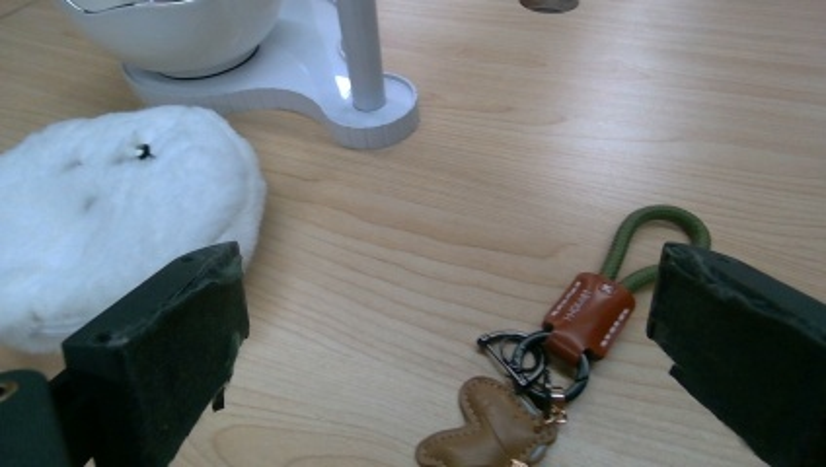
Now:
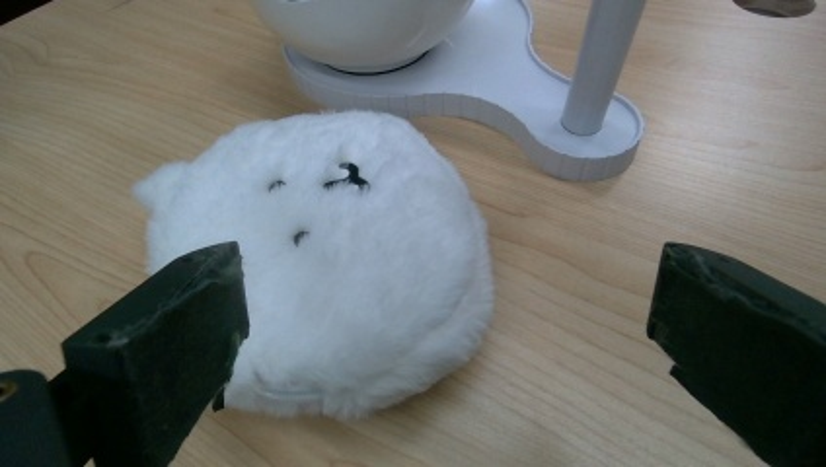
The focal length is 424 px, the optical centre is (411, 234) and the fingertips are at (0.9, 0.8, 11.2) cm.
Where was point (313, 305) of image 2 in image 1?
[89, 253]
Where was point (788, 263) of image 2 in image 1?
[523, 194]
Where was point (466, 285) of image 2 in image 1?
[224, 224]
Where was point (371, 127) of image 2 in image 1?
[171, 115]
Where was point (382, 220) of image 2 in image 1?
[155, 181]
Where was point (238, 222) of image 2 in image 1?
[35, 200]
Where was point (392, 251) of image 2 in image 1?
[158, 203]
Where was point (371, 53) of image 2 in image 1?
[186, 57]
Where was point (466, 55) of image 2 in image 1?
[282, 56]
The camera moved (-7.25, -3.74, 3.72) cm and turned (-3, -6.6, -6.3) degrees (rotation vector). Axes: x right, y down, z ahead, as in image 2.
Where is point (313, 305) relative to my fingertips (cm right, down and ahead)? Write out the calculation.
Same point in image 1: (89, 253)
Lens distortion: small
Corrected for the turn = (89, 253) rotated by (3, 6.6, 6.3) degrees = (161, 200)
Disparity in x = 161 − 313 = -152 px
Pixels from centre = 161 − 411 = -250 px
Depth = (focal length × move right − pixels from centre × move ahead) / disparity = (424 × (-7.25) − (-250) × 3.72) / (-152) = (-3074 − (-930)) / (-152) = -2144 / (-152) = 14.1 cm
Right of the camera = (x − centre x) × depth / focal length = (313 − 411) × 14.1 / 424 = -3.3 cm
Down from the camera = (y − centre y) × depth / focal length = (305 − 234) × 14.1 / 424 = 2.4 cm
From the fingertips = (right, down, depth) − fingertips = (-3.3, 2.4, 14.1) − (0.9, 0.8, 11.2) = (-4.2, 1.6, 2.9) cm
Would closing now pinch that exact spot? no
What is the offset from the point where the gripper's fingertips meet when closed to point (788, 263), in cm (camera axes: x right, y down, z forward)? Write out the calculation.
Same point in image 1: (523, 194)
Lens distortion: small
Corrected for the turn = (523, 194) rotated by (3, 6.6, 6.3) degrees = (583, 185)
Disparity in x = 583 − 788 = -205 px
Pixels from centre = 583 − 411 = 172 px
Depth = (focal length × move right − pixels from centre × move ahead) / disparity = (424 × (-7.25) − 172 × 3.72) / (-205) = (-3074 − 639.84) / (-205) = -3713.84 / (-205) = 18.1 cm
Right of the camera ≈ 16.3 cm
Down from the camera ≈ 1.3 cm
From the fingertips = (right, down, depth) − fingertips = (16.3, 1.3, 18.1) − (0.9, 0.8, 11.2) = (15.4, 0.5, 6.9) cm
Would closing now pinch that exact spot? no
